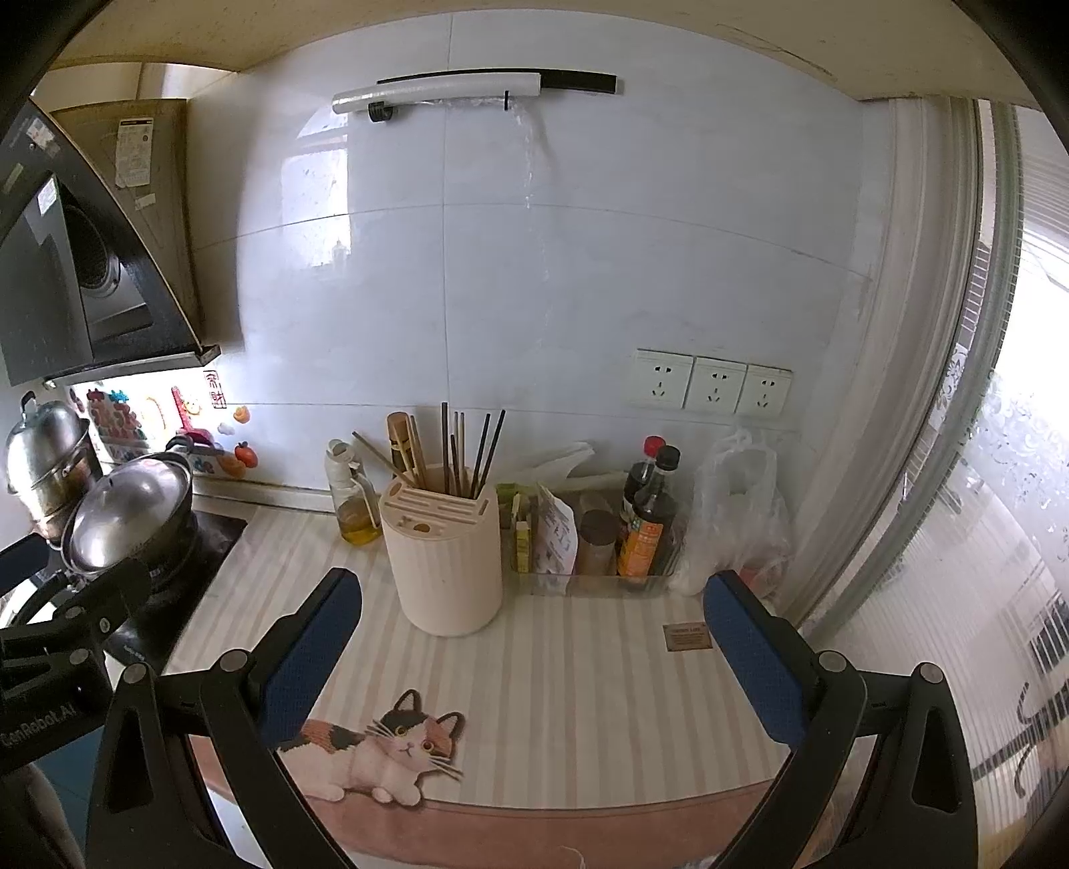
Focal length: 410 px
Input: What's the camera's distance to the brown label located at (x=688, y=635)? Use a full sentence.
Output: The range from the camera to the brown label located at (x=688, y=635) is 55.4 centimeters.
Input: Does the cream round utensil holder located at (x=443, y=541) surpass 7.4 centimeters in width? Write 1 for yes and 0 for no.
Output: 1
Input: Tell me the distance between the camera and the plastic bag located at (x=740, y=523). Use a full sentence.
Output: From the viewpoint of this photo, the plastic bag located at (x=740, y=523) is 53.0 centimeters away.
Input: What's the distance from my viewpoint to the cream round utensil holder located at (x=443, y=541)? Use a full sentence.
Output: The depth of the cream round utensil holder located at (x=443, y=541) is 43.5 centimeters.
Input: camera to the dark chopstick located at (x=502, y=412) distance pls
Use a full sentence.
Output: From where the picture was taken, the dark chopstick located at (x=502, y=412) is about 60.8 centimeters away.
